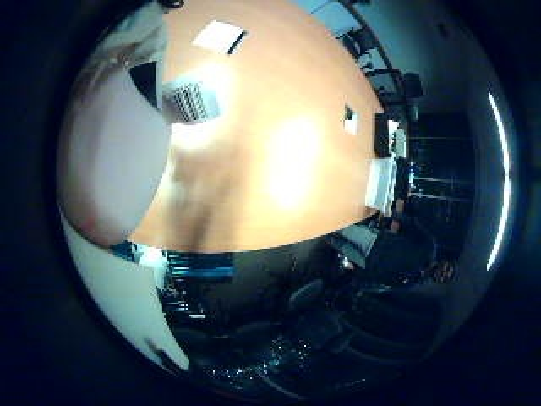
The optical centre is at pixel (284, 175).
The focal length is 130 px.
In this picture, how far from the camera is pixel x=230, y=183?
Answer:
34.5 centimetres from the camera.
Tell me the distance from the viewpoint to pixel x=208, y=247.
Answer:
Looks like 30.9 centimetres.
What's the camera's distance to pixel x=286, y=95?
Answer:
Looks like 42.8 centimetres.
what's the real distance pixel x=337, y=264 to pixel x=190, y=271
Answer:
Around 203.9 centimetres.
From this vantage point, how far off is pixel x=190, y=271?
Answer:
About 28.8 centimetres from the camera.
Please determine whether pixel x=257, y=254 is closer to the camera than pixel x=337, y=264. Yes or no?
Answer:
yes
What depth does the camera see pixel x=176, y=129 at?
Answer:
That's 24.5 centimetres.
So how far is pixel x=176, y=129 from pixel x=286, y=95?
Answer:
roughly 37.8 centimetres
